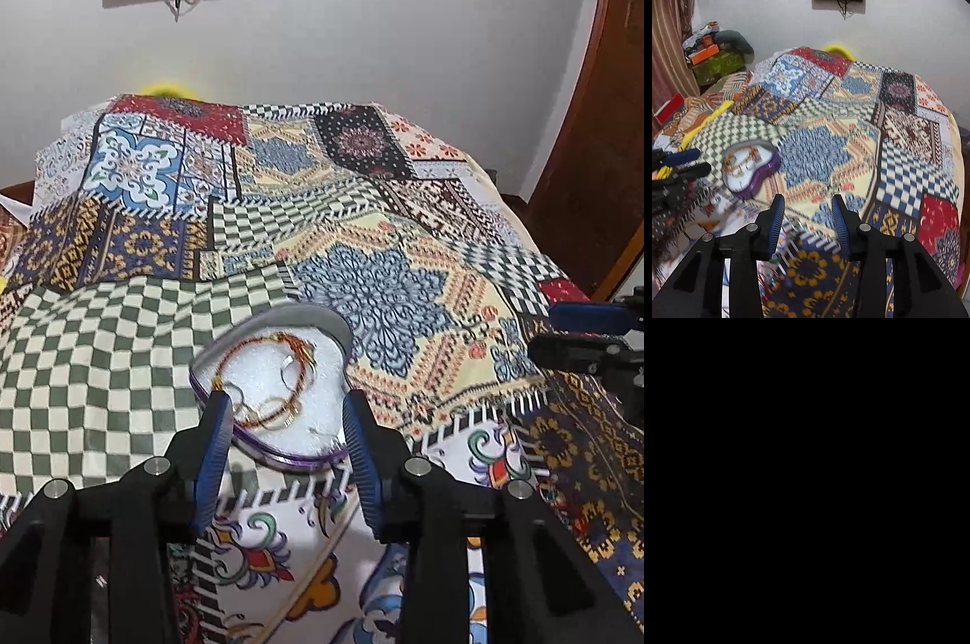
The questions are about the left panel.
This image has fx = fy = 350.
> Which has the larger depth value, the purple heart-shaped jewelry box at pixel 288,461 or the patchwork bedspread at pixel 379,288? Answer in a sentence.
It's the patchwork bedspread.
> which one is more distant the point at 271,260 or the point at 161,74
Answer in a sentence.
That would be the point at 161,74.
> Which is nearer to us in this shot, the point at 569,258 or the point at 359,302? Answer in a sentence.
The point at 359,302 is closest.
